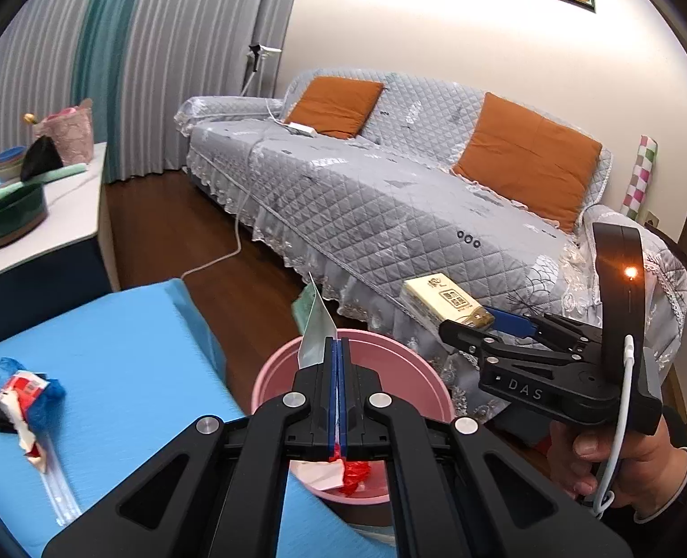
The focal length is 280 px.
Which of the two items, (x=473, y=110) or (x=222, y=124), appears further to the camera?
(x=222, y=124)

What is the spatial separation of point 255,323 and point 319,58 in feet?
6.038

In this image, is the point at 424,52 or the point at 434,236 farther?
the point at 424,52

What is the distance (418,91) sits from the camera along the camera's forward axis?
1.054m

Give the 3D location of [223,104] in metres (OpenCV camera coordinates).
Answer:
(-0.726, -1.064, 1.326)

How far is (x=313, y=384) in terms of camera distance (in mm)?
92

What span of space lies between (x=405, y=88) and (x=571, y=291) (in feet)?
3.933

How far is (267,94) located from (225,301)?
6.447 feet

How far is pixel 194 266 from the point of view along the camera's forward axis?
0.894 m

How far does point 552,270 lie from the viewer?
0.401 metres

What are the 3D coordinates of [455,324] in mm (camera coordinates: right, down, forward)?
(81, 33, 186)

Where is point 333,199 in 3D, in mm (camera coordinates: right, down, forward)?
(-24, -193, 655)

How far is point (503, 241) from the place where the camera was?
44.5 cm

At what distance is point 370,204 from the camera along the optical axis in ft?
1.927

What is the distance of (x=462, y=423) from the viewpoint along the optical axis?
0.220ft

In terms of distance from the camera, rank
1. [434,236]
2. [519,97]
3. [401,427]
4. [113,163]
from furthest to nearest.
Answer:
[113,163], [519,97], [434,236], [401,427]

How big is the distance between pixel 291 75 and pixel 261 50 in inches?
13.53

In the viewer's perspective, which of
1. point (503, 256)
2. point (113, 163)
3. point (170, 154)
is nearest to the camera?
point (503, 256)

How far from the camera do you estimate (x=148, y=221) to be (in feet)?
3.580

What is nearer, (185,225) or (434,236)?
(434,236)

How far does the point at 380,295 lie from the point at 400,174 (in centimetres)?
34.0

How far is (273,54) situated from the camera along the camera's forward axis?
1569mm

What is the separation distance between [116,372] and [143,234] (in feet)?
3.493
